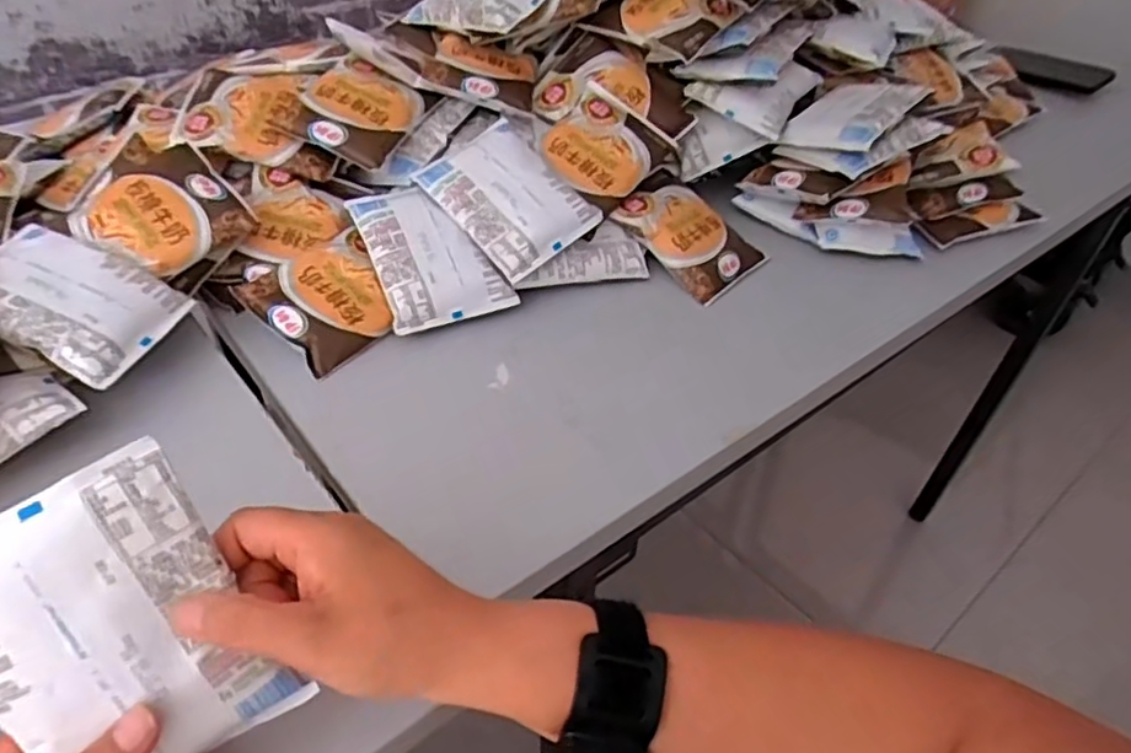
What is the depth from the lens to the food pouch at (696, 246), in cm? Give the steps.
Edges: (639, 189), (736, 284)
Physical size parallel to the image plane ~ 12.0 cm
Size in pixels = sqrt((736 - 639)**2 + (284 - 189)**2) = 136 px
Focal length ~ 740 px
Distance from the camera = focal length * physical size / size in pixels = 740 * 12.0 / 136 = 65.3 cm
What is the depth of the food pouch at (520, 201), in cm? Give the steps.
Edges: (464, 143), (558, 254)
Physical size parallel to the image plane ~ 11.9 cm
Size in pixels = sqrt((558 - 464)**2 + (254 - 143)**2) = 145 px
Distance from the camera = focal length * physical size / size in pixels = 740 * 11.9 / 145 = 60.7 cm
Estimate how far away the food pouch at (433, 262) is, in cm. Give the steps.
Edges: (408, 188), (459, 322)
Physical size parallel to the image plane ~ 11.4 cm
Size in pixels = sqrt((459 - 408)**2 + (322 - 188)**2) = 143 px
Distance from the camera = focal length * physical size / size in pixels = 740 * 11.4 / 143 = 59.0 cm
